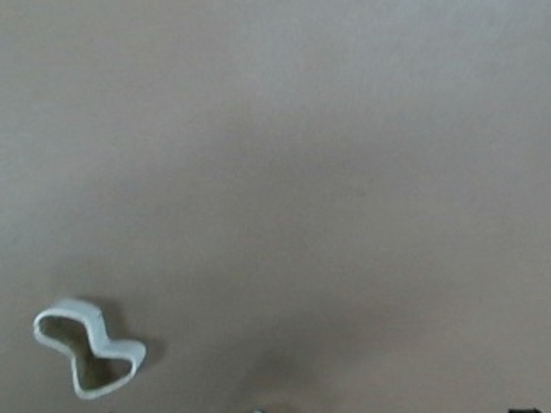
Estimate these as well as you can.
- measured depth of the spot at (x=471, y=184): 0.341 meters
- estimated depth of the spot at (x=453, y=147): 0.338 meters
- the spot at (x=500, y=250) distance to camera: 0.348 meters
